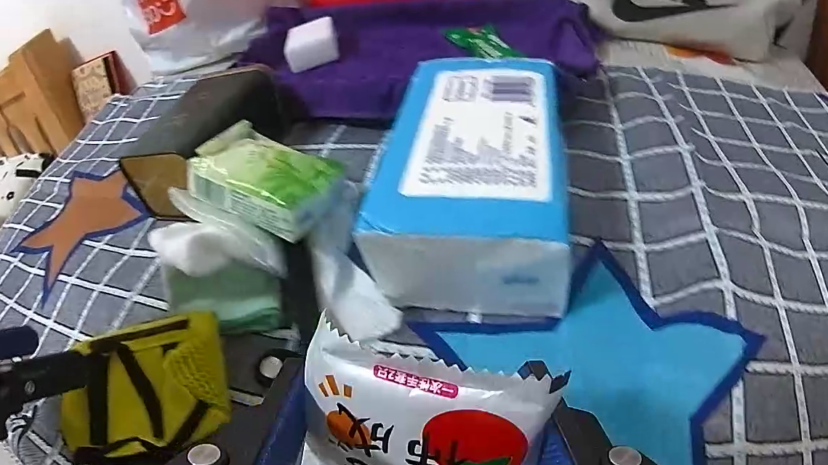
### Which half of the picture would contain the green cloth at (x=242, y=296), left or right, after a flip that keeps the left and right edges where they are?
left

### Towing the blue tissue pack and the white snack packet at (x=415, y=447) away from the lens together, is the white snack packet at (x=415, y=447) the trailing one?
yes

